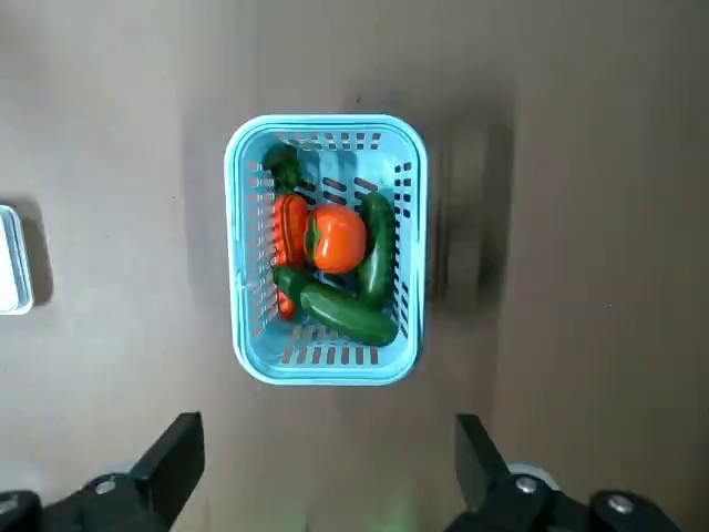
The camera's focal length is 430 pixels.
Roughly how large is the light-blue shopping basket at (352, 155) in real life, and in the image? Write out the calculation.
Real size: about 26.8 cm
Edge pixels: (326, 115), (326, 384)
Size in the image = 384 - 115 = 269 px
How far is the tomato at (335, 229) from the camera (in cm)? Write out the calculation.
Real size: about 8.1 cm
Edge pixels: (335, 204), (335, 273)
Size in the image = 273 - 204 = 69 px
Depth = focal length * real size / size in the image = 430 * 8.1 / 69 = 50.5 cm
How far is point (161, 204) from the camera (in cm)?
57.2
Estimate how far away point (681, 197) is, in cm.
56.7
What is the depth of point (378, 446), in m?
0.637
